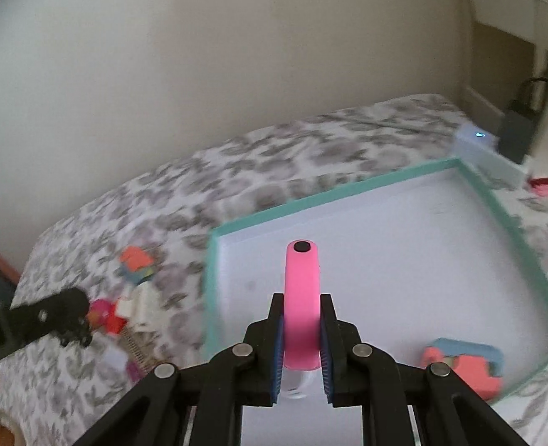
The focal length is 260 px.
* **nearer of the surface at <277, 125> and the tray at <211, 273>:** The tray at <211, 273>.
* **nearest to cam (the pink wristband at <302, 298>|the surface at <171, 180>):** The pink wristband at <302, 298>.
* **camera-to-surface at <400, 196> distance:** 252 millimeters.
* **straight-line distance the pink wristband at <302, 298> to the tray at <211, 273>:** 156 millimeters.
* **real distance the surface at <400, 196> to the surface at <171, 180>:** 377 millimeters.
* **Distance (the surface at <218, 300>, the surface at <423, 371>):** 202 millimeters.
* **the surface at <102, 206> distance to camera:** 504 millimeters.
* **the surface at <480, 302> depth (from camera):** 156 millimeters.
